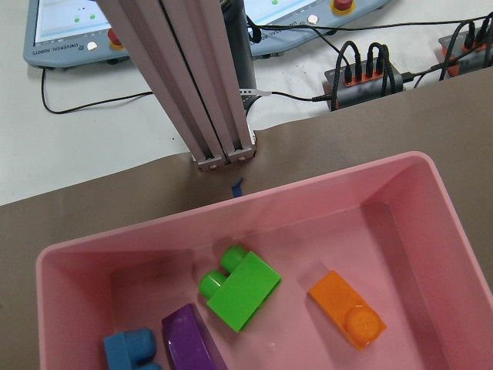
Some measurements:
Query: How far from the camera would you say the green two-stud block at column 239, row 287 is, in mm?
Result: 336
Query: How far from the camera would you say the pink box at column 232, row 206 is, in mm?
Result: 292
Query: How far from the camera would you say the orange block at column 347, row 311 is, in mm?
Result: 307
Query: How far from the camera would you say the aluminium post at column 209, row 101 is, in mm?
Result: 287
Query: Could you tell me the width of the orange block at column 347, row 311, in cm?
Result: 3.2
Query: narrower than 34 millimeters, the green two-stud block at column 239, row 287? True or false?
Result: False.
